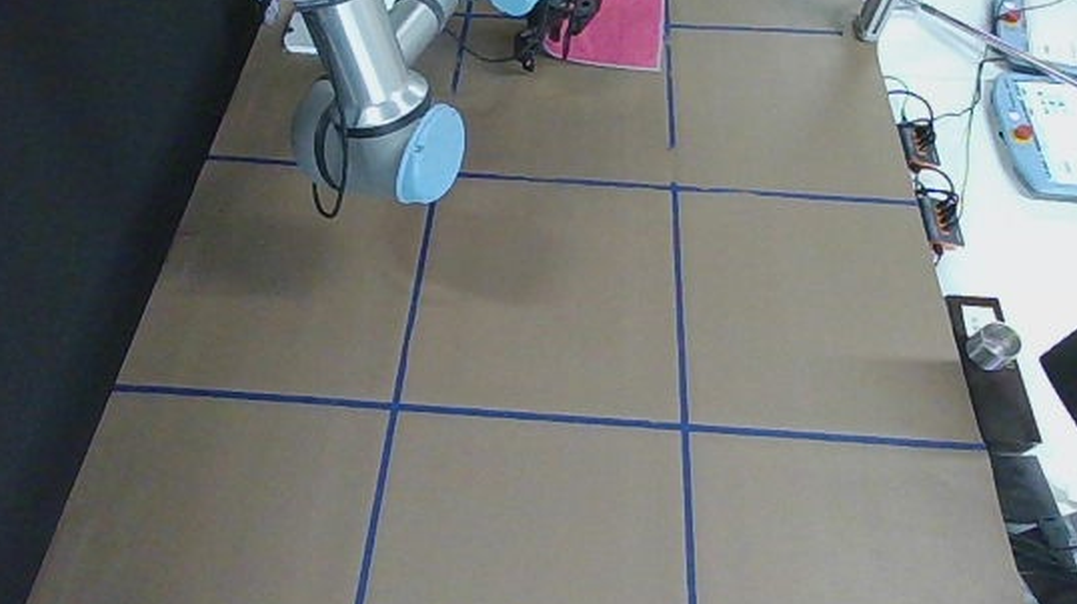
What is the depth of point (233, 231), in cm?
118.5
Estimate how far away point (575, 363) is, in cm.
105.7
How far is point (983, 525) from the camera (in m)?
0.93
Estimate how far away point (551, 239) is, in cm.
117.8
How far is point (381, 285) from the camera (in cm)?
112.9
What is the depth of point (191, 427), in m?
1.00
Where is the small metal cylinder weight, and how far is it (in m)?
(997, 345), 1.089 m
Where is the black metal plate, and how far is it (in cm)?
(1001, 401), 106.3 cm
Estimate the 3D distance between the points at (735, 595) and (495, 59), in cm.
96.4
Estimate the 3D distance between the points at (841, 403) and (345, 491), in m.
0.69
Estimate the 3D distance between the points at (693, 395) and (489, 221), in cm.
41.6
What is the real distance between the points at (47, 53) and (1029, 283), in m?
1.54
